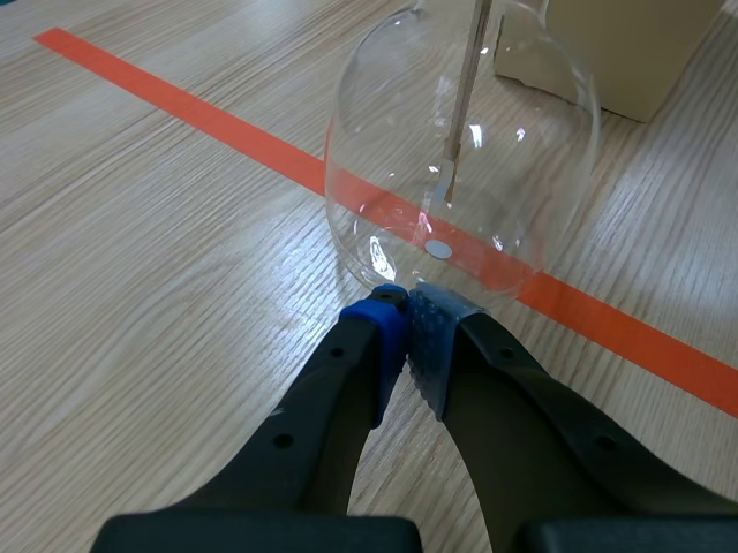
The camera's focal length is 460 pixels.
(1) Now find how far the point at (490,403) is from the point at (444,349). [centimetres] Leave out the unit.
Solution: 2.3
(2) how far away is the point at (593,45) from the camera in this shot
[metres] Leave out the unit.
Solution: 0.245
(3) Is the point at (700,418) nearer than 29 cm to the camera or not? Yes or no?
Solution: yes
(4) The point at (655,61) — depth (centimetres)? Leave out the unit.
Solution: 23.5
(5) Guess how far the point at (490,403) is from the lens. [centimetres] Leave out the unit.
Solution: 10.4
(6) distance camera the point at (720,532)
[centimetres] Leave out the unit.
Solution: 4.9
